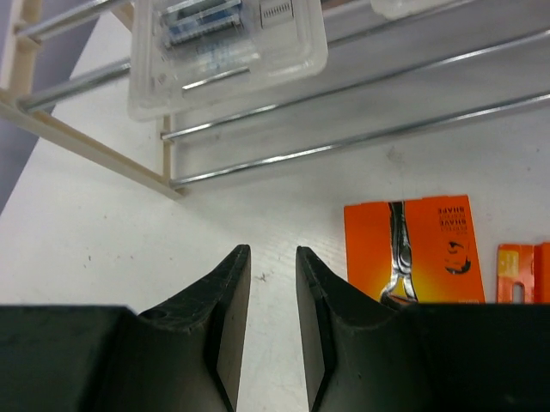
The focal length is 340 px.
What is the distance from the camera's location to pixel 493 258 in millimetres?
270

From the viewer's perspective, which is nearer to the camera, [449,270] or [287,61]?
[287,61]

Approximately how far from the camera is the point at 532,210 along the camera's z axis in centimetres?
27.1

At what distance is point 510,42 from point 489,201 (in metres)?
0.156

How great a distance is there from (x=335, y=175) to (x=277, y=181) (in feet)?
0.197

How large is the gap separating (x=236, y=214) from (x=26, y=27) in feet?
0.733

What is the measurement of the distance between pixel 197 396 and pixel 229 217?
29.5 cm

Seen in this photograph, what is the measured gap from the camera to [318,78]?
36.6cm

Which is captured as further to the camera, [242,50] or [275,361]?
[275,361]

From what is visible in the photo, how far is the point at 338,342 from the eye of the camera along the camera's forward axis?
44 mm

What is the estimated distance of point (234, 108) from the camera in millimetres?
392

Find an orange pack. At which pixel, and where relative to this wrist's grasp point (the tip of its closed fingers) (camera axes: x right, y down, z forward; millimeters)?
[430,249], offset (126, 16, 116)

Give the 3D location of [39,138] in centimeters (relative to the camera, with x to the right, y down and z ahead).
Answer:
(-36.2, -10.2, 51.7)

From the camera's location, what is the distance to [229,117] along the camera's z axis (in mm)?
383

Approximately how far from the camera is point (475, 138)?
29.9 cm

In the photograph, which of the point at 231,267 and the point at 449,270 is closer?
the point at 231,267

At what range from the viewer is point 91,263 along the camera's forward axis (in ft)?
1.305

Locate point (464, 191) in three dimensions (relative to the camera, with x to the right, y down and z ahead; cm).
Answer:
(16.6, -1.1, 29.1)
